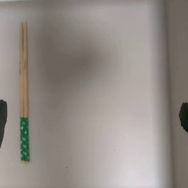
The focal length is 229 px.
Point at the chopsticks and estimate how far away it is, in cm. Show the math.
Location: (24, 93)
Opposite edges: (22, 23), (25, 161)
Apparent size = sqrt((25 - 22)^2 + (161 - 23)^2) = 138 px
True size ≈ 25.1 cm
Distance = focal length * true size / apparent size = 229 * 25.1 / 138 = 41.7 cm
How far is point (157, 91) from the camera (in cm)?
38.6
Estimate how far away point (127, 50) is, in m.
0.403
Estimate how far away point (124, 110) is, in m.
0.395
